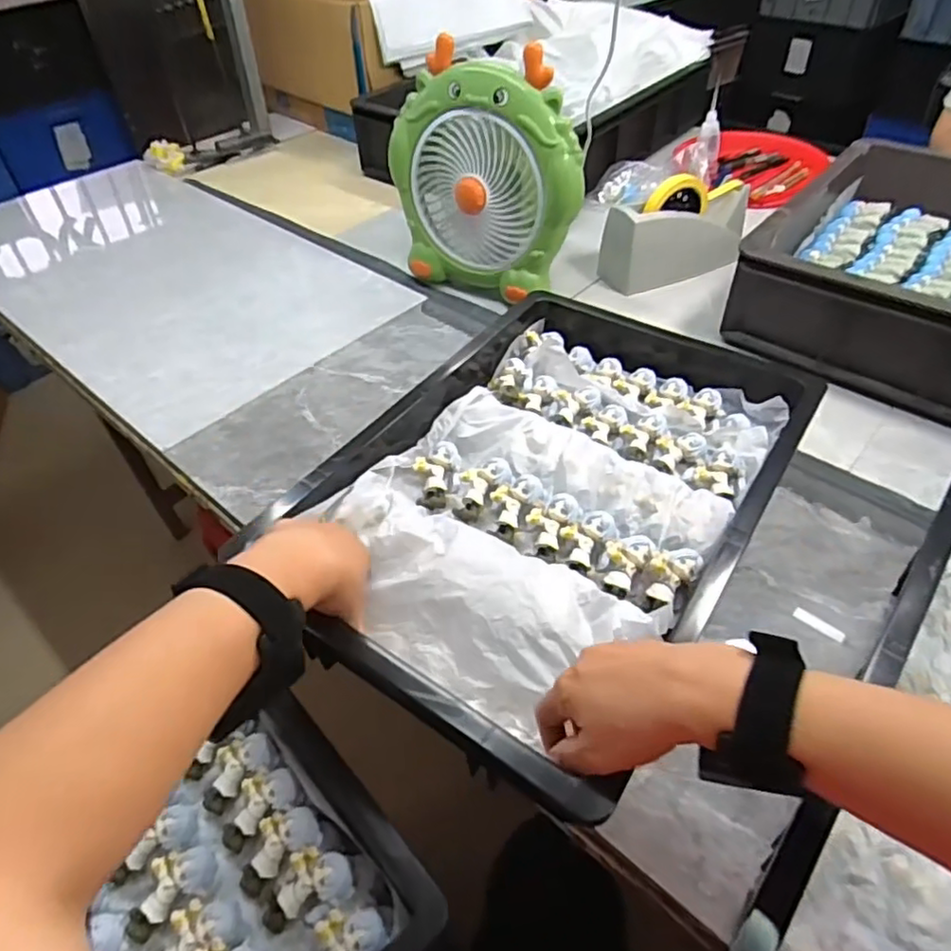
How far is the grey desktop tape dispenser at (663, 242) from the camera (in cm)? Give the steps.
Edges: (599, 253), (746, 208)
Physical size ≈ 19.7 cm
Size in pixels = √((746 − 599)² + (253 − 208)²) = 154 px
Focal length ≈ 640 px
Depth = focal length × physical size / size in pixels = 640 × 19.7 / 154 = 81.9 cm
